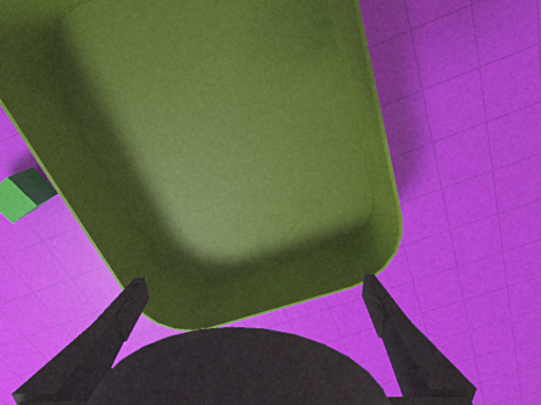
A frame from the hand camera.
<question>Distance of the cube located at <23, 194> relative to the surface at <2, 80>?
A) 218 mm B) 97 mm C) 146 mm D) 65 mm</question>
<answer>B</answer>
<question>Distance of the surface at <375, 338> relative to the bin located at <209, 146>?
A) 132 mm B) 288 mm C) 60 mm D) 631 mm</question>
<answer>B</answer>
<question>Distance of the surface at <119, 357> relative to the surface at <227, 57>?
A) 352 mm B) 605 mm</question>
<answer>A</answer>
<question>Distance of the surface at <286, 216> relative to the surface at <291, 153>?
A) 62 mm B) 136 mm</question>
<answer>A</answer>
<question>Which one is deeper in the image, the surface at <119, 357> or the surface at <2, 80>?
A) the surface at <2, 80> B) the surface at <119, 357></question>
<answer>B</answer>
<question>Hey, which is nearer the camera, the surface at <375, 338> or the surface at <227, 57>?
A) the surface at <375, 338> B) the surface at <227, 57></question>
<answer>B</answer>
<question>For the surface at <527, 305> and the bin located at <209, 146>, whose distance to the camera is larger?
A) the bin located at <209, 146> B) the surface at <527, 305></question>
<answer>B</answer>
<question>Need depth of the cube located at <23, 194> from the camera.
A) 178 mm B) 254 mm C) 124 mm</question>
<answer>B</answer>
